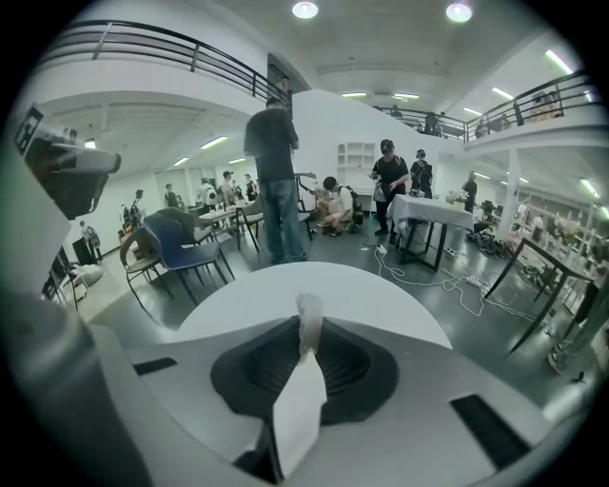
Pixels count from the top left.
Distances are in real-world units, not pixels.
From pixel (371, 160), how far is pixel (362, 120)?
about 1.14 meters
Distance between pixel (243, 230) and pixel (348, 264) please
about 2.27 meters
How far would I have to move to get from pixel (245, 251) to pixel (352, 174) in a straight line?
about 3.29 meters
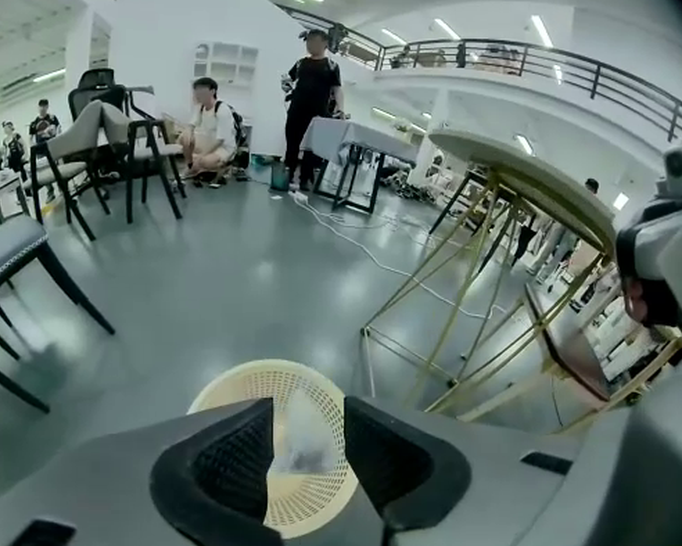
From pixel (331, 363), how far is pixel (236, 388)?
about 0.42 meters
Distance between pixel (189, 153) and pixel (356, 373) please
about 2.59 meters
How far would I have to move to get from pixel (444, 247) to pixel (251, 214) in a straight line?
about 1.87 meters
